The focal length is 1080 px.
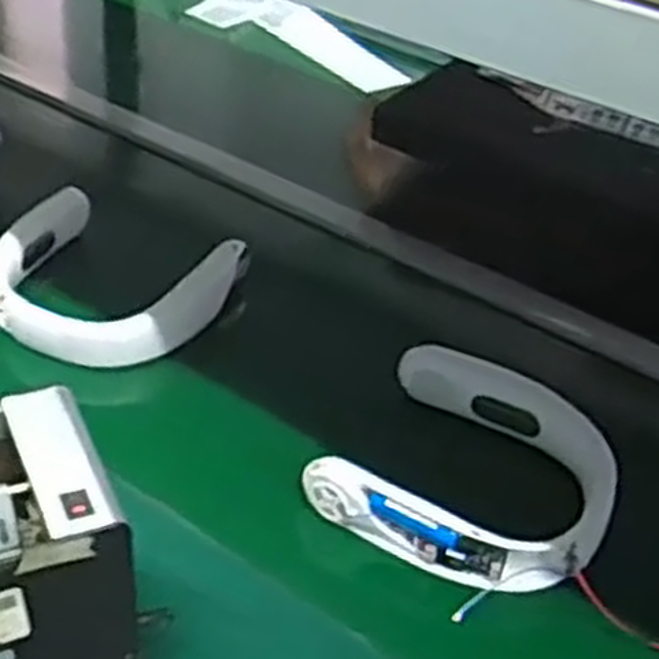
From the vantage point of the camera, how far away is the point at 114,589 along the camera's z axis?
0.602 meters

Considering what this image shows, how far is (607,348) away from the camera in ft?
4.347

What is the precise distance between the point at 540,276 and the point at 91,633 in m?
1.002

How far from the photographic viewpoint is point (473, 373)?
91.8 centimetres

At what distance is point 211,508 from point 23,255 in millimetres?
323

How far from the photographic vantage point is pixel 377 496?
2.590 ft

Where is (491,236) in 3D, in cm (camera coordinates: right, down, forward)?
(22.6, -13.0, 152.7)

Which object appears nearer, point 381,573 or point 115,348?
point 381,573

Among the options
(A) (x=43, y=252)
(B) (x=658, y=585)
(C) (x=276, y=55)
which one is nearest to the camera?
(A) (x=43, y=252)

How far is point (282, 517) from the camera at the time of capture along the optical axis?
891mm

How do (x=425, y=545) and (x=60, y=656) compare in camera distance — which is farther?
(x=425, y=545)

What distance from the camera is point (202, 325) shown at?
0.989 meters

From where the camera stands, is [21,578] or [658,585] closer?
[21,578]

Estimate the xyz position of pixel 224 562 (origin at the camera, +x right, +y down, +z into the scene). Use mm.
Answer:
(-72, 158, 728)

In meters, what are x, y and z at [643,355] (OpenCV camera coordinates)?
(0.370, 0.031, 1.293)

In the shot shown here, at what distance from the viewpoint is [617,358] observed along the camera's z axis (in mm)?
1317

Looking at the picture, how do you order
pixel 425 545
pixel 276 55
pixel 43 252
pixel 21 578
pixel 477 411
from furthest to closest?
pixel 276 55, pixel 43 252, pixel 477 411, pixel 425 545, pixel 21 578

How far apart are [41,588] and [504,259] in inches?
41.11

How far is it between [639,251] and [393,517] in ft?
2.450

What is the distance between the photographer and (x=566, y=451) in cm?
87.4

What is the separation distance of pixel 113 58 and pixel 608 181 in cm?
107.1

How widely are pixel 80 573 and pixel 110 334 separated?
36.7 cm

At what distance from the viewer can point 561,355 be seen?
1373mm
